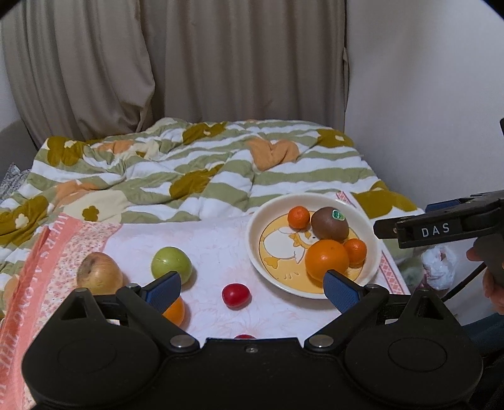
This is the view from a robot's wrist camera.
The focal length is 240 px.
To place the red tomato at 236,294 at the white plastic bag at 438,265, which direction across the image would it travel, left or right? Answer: right
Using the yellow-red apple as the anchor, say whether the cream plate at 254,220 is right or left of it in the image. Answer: right
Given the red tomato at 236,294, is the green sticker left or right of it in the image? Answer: right
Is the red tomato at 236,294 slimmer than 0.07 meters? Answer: Yes.
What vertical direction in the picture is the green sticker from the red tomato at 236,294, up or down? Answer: up
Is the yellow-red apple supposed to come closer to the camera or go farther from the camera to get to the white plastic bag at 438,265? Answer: farther
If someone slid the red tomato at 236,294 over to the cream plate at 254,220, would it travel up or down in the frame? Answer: up
